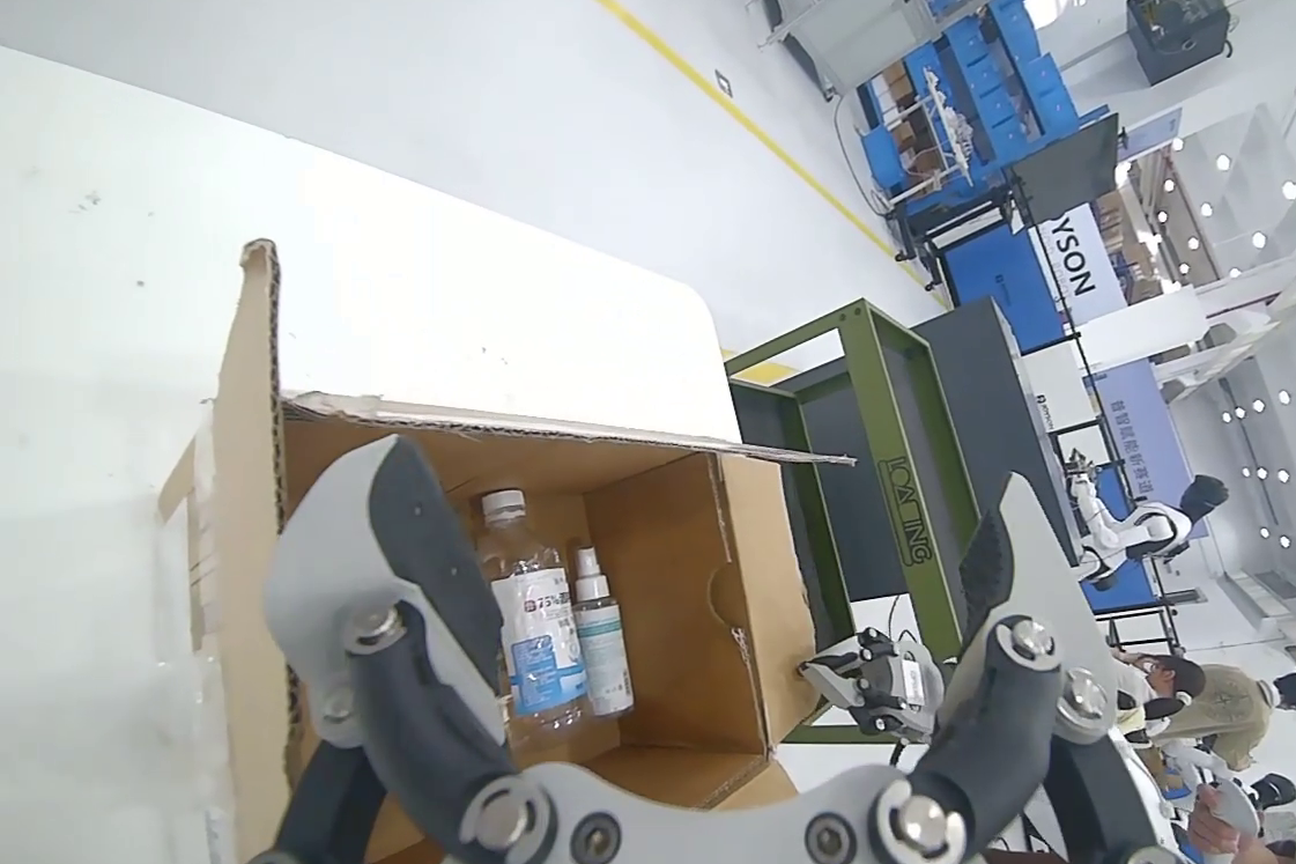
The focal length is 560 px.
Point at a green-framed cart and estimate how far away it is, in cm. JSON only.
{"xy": [881, 436], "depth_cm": 82.5}
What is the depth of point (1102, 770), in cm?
7.3
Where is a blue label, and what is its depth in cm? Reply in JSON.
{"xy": [534, 621], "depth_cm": 37.6}
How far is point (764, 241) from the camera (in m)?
2.591
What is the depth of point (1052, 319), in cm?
493.5
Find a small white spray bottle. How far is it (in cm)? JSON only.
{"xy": [602, 630], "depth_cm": 44.5}
